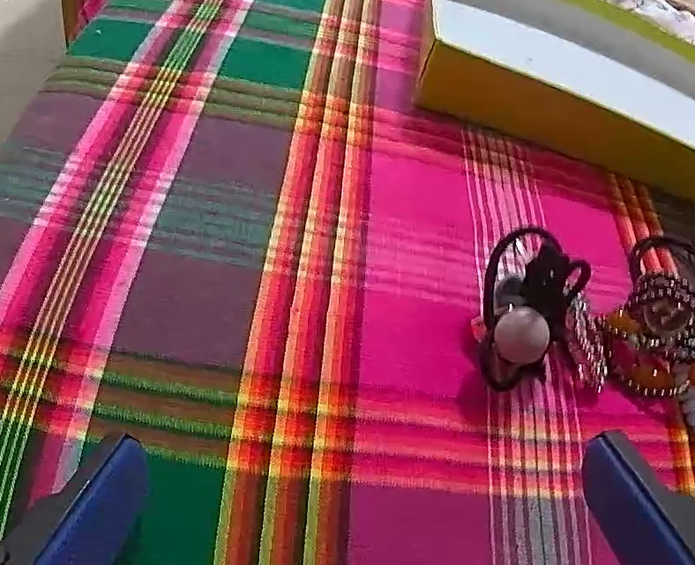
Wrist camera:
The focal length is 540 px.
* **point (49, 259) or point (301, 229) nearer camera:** point (49, 259)
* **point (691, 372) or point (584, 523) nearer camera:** point (584, 523)
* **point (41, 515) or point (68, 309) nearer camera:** point (41, 515)
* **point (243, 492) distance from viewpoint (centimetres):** 12
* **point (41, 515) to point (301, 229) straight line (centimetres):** 12
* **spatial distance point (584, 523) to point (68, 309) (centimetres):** 16
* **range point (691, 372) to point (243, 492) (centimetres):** 15
